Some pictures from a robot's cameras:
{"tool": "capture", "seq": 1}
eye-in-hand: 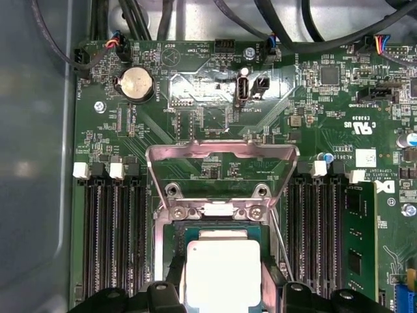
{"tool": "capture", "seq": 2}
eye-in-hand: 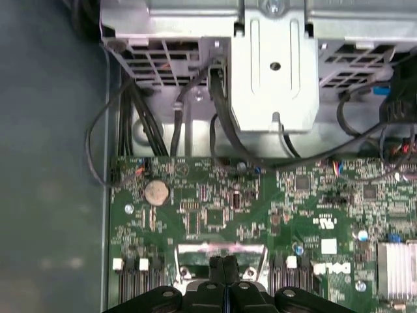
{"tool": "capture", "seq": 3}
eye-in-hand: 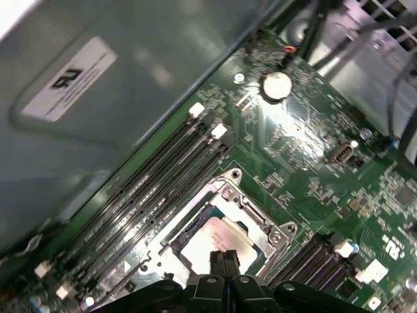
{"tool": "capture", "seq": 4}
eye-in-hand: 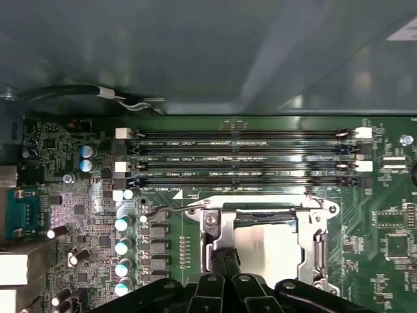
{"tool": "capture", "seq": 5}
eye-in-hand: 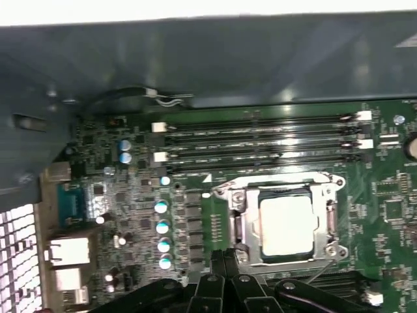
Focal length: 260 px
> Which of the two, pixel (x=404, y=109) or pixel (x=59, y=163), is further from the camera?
pixel (x=404, y=109)
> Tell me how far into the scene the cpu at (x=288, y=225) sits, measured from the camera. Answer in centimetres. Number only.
19.3
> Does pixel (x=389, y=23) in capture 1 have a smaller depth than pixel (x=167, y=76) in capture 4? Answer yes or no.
no
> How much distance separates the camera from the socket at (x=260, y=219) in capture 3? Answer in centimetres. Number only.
18.2
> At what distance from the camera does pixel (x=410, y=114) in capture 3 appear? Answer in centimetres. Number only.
20.3
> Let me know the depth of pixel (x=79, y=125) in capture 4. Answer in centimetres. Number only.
16.4
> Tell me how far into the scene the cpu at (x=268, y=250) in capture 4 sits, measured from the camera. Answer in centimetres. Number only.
16.7
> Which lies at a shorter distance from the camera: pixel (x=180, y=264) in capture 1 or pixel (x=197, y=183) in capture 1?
pixel (x=180, y=264) in capture 1
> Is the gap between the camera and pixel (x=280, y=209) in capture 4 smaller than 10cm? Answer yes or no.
no
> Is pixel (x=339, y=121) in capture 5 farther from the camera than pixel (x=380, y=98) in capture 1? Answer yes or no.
yes
